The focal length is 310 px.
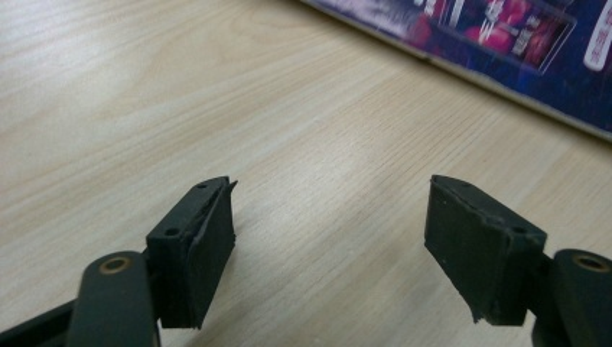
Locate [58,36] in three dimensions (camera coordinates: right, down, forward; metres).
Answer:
(-0.113, -0.062, 0.141)

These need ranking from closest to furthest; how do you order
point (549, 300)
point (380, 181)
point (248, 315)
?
point (549, 300)
point (248, 315)
point (380, 181)

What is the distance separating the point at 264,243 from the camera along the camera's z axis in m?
0.11

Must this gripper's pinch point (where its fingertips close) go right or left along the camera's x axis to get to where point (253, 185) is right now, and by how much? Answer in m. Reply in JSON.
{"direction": "left", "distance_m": 0.030}

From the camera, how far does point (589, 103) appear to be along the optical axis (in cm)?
14.8

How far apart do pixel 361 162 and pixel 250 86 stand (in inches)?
2.40

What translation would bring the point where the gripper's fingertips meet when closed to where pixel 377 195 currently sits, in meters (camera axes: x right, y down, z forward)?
(0.019, 0.001, 0.011)

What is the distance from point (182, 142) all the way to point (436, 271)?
0.357 feet

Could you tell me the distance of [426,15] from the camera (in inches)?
6.30

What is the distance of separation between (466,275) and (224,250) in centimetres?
6.2

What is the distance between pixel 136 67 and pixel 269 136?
0.07 metres

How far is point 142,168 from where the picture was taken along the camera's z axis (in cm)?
11.8

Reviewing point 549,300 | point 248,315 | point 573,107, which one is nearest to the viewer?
point 549,300

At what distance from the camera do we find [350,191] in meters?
0.12

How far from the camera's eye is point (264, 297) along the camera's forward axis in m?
0.10

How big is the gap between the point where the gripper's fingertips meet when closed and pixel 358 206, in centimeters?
1.5

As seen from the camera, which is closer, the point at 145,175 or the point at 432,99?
the point at 145,175

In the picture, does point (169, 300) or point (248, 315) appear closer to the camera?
point (169, 300)

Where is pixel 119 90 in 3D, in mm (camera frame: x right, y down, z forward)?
(-80, -35, 132)

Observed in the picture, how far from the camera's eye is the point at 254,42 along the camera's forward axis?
15.5 cm

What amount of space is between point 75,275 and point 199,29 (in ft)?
0.39

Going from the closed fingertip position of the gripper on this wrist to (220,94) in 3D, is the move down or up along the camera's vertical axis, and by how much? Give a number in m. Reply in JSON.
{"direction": "up", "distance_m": 0.042}

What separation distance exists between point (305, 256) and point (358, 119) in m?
0.07

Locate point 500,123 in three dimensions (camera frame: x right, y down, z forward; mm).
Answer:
(94, -24, 151)

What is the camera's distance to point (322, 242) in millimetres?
114

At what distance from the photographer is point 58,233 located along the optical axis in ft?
0.34

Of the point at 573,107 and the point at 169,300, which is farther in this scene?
the point at 573,107
